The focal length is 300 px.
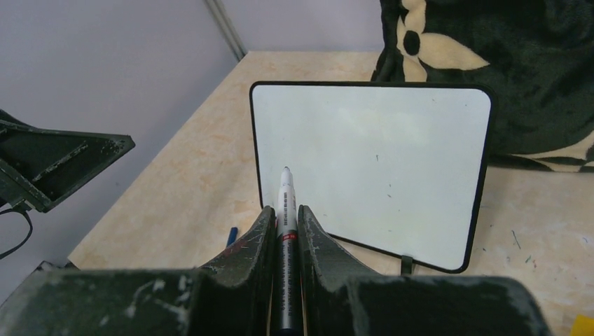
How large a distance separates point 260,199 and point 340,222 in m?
0.142

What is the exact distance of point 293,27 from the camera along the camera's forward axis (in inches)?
30.25

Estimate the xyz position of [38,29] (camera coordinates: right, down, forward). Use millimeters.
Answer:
(-476, -260, 551)

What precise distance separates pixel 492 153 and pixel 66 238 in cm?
83.9

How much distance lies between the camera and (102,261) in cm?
58.2

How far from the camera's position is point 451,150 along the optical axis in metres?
0.299

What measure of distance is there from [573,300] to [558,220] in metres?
0.093

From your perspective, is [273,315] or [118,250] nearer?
[273,315]

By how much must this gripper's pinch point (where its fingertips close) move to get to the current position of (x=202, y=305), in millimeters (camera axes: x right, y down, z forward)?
(-8, -3, -111)

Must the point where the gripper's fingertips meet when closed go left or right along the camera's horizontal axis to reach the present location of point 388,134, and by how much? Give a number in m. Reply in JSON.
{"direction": "right", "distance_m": 0.103}

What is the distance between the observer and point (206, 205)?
580 mm

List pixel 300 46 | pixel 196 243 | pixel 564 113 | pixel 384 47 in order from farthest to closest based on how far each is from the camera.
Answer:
pixel 300 46 > pixel 196 243 > pixel 384 47 > pixel 564 113

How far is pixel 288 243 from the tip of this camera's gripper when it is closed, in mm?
36

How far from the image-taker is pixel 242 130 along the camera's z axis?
683 millimetres

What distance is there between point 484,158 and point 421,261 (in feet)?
0.467

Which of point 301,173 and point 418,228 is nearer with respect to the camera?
point 418,228

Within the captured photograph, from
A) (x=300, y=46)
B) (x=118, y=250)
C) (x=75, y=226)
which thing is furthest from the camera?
(x=300, y=46)

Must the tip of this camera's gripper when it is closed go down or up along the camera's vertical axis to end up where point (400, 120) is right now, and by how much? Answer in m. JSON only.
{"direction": "up", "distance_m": 0.073}

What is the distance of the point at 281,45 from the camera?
83.7 centimetres

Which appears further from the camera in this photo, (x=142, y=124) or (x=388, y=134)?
(x=142, y=124)

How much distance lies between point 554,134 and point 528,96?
2.48 inches

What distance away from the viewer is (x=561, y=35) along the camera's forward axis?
27.0 cm

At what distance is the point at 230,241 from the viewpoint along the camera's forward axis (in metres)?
0.501

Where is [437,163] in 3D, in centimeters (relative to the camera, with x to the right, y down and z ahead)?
(14.4, -0.7, 31.0)

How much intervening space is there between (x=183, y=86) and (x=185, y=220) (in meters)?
0.412

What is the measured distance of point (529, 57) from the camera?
29.3cm

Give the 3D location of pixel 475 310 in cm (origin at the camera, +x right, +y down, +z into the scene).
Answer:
(1.9, 1.5, 3.2)
